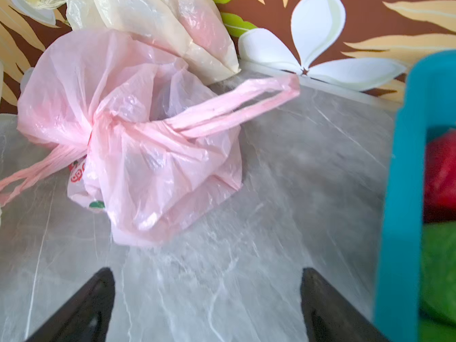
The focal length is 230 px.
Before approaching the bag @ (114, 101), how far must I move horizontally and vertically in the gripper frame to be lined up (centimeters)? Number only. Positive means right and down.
(-8.7, -2.9)
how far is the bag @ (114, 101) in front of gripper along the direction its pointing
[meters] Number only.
0.150
